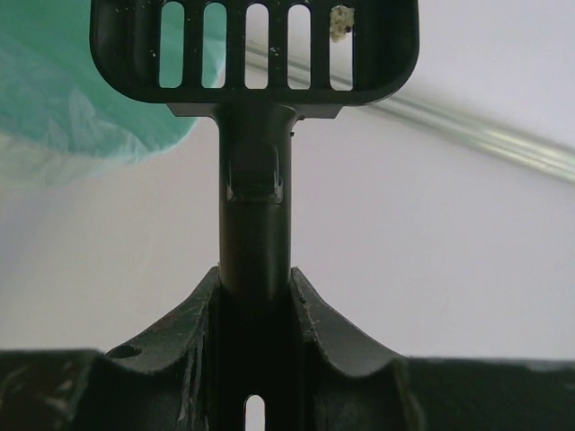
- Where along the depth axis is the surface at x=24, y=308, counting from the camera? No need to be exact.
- Roughly 0.45 meters
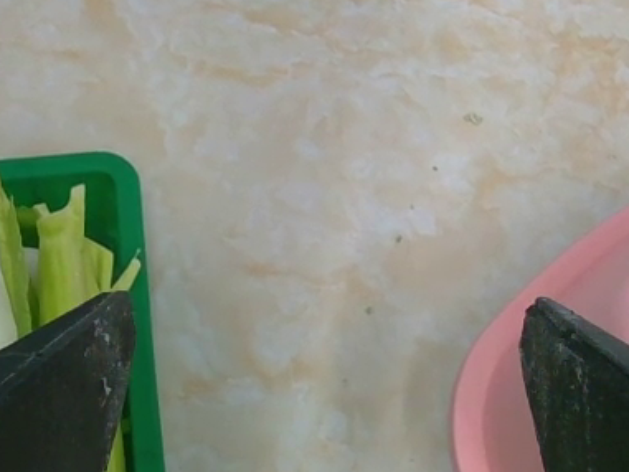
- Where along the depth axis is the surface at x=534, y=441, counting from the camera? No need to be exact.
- Roughly 0.28 meters
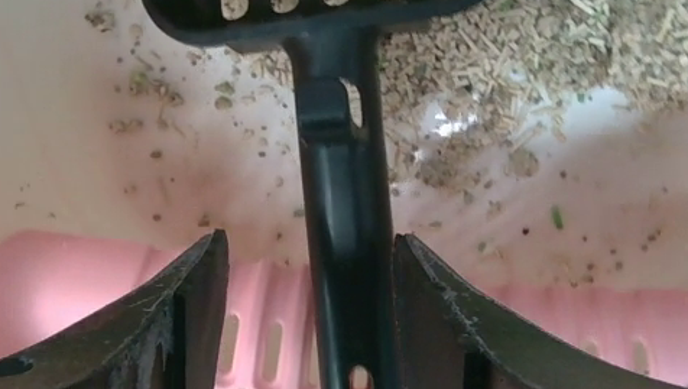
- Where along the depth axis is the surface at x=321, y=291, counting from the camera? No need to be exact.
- Roughly 0.16 meters
